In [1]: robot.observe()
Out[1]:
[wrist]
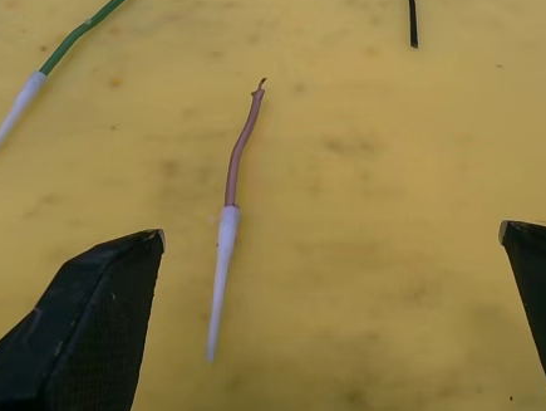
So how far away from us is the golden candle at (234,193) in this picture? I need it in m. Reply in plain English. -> It's about 0.158 m away.
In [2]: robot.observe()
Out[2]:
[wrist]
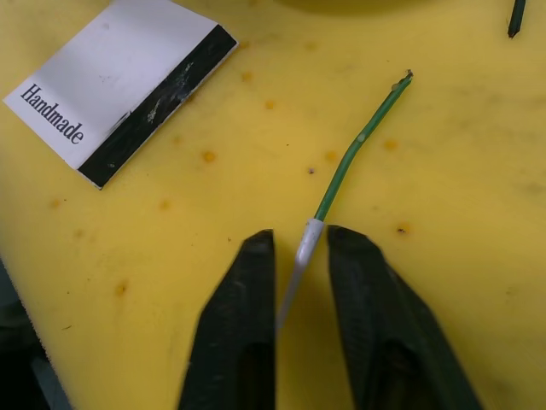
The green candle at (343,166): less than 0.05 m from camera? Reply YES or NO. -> NO
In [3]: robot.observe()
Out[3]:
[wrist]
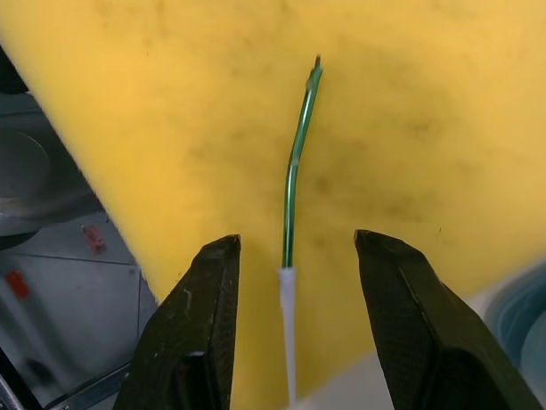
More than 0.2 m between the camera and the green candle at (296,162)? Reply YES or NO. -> NO
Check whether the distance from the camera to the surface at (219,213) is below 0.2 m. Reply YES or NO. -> YES
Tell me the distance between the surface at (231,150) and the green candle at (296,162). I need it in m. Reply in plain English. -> Roughly 0.022 m in a straight line.
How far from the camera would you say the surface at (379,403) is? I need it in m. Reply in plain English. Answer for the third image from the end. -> Estimated at 0.128 m.
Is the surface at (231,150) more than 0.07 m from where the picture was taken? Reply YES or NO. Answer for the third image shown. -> YES
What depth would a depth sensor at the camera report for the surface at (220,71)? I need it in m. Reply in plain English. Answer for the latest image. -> 0.111 m or so.
